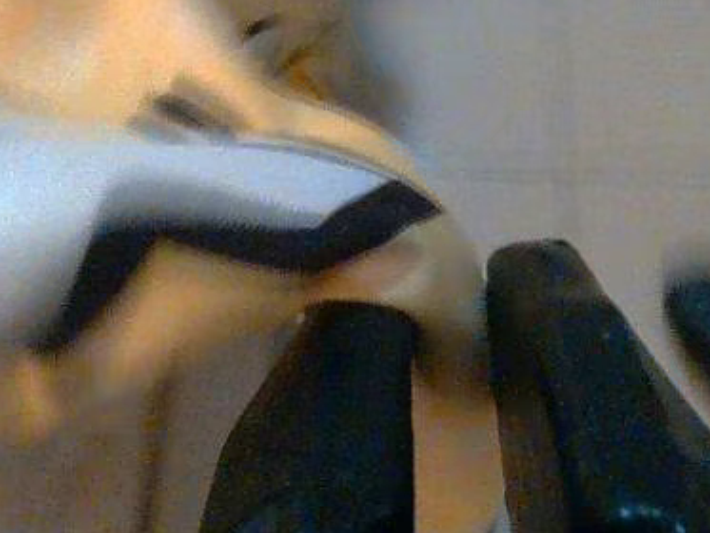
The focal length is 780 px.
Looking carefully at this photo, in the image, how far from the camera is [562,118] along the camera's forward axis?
71.5 centimetres

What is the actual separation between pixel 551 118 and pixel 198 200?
0.68m

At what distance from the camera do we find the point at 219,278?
0.269 ft

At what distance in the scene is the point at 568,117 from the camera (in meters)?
0.71

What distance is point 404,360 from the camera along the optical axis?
0.08 meters

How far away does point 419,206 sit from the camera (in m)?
0.08

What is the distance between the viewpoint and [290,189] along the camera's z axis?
8.1 centimetres

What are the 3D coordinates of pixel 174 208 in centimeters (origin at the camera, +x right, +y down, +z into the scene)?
(-1.9, -0.6, 8.1)

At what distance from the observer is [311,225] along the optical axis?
0.08 meters

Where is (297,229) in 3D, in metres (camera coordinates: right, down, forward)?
(-0.006, -0.004, 0.081)

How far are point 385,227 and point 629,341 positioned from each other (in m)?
0.03

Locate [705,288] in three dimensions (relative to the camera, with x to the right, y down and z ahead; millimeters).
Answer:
(294, 19, 645)

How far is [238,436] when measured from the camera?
0.07 meters

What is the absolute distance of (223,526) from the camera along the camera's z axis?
64 millimetres

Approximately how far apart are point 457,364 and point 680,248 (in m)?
0.63

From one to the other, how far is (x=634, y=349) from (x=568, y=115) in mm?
681
